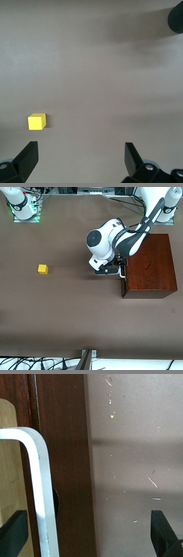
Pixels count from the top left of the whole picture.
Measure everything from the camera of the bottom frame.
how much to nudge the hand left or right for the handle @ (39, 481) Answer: Left: 31 mm
